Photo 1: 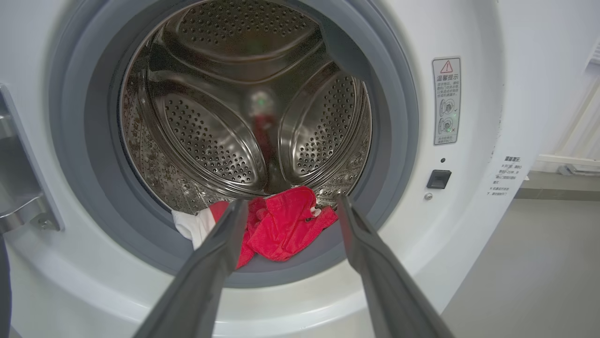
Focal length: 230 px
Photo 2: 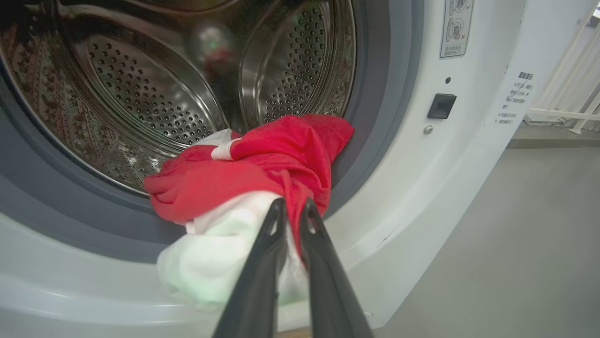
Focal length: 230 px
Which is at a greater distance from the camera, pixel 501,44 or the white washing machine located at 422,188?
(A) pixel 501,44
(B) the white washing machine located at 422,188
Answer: (B)
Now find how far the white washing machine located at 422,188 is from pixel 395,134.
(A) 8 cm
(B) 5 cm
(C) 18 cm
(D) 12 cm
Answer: (A)
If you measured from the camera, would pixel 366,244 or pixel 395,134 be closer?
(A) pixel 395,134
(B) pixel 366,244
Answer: (A)
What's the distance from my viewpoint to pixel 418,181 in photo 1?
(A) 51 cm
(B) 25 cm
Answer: (B)
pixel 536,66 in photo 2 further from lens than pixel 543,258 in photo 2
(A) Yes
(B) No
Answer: (B)
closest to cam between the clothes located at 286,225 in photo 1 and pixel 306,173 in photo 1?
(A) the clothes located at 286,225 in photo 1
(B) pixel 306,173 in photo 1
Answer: (A)
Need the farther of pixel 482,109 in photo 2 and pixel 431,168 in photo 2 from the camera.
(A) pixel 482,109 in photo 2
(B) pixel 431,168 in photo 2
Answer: (B)
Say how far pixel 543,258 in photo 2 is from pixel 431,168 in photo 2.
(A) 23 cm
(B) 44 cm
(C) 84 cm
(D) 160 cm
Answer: (C)
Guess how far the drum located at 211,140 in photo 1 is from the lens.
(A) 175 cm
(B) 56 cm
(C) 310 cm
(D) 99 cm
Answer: (B)
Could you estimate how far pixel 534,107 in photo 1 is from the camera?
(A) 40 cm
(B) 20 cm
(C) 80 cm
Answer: (B)
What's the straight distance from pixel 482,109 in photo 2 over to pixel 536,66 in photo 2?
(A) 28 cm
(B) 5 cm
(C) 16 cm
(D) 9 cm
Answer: (B)
